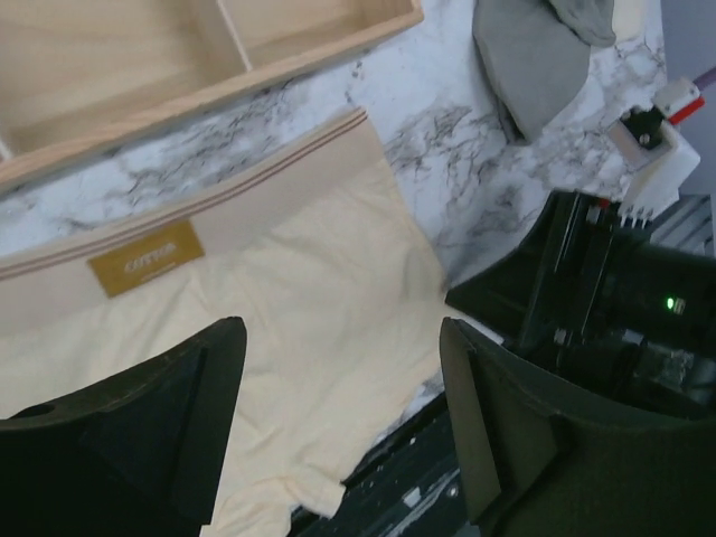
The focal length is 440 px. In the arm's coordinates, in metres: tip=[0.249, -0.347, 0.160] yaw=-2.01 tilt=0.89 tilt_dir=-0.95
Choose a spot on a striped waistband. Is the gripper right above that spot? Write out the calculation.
Striped waistband: pixel (224, 201)
Going straight down, the gripper lands at: (230, 279)
Offset right in the image ≈ -0.002 m
Offset up in the image ≈ 0.047 m
Image right, in the arm's axes = (cos(yaw), sin(yaw)) = (cos(-2.01), sin(-2.01)) = (-0.425, -0.905)
Image up, in the arm's axes = (-sin(yaw), cos(yaw)) = (0.905, -0.425)
Move = offset right × image right + offset up × image up = -0.002 × (-0.425, -0.905) + 0.047 × (0.905, -0.425) = (0.043, -0.018) m
New position = tip + move = (0.249, -0.347) + (0.043, -0.018) = (0.292, -0.365) m
Distance to move = √(0.043² + (-0.018)²) = 0.047 m
Lined up (within 0.02 m)? 0.047 ≥ 0.02, so no
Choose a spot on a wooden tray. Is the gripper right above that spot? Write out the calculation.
Wooden tray: pixel (224, 95)
Going straight down, the gripper lands at: (230, 279)
Offset right in the image ≈ -0.013 m
Offset up in the image ≈ 0.096 m
Image right, in the arm's axes = (cos(yaw), sin(yaw)) = (cos(-2.01), sin(-2.01)) = (-0.425, -0.905)
Image up, in the arm's axes = (-sin(yaw), cos(yaw)) = (0.905, -0.425)
Move = offset right × image right + offset up × image up = -0.013 × (-0.425, -0.905) + 0.096 × (0.905, -0.425) = (0.092, -0.029) m
New position = tip + move = (0.249, -0.347) + (0.092, -0.029) = (0.341, -0.376) m
Distance to move = √(0.092² + (-0.029)²) = 0.096 m
Lined up (within 0.02 m)? 0.096 ≥ 0.02, so no
